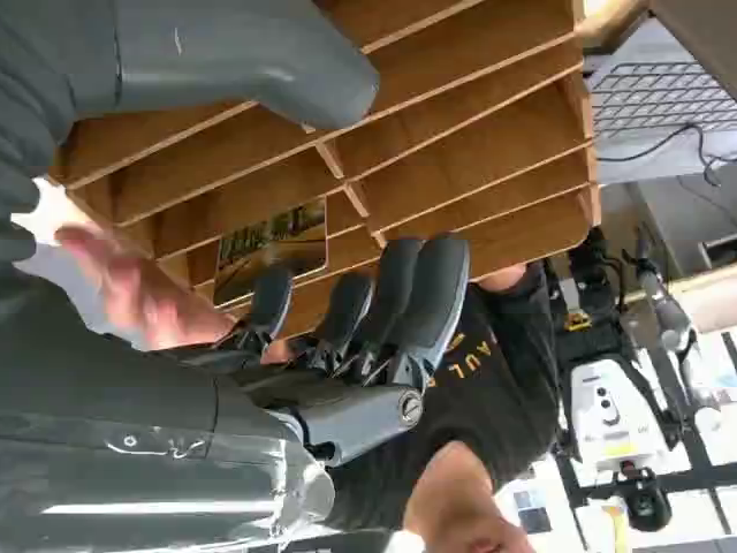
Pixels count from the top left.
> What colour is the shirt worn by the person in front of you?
The shirt is black.
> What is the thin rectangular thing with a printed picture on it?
It is a picture card or postcard.
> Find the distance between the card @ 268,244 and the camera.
206 mm
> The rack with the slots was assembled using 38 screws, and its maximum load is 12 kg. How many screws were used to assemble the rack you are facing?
38 screws
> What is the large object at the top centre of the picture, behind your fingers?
It is a wooden rack divided into slots.
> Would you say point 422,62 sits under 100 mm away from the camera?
nope
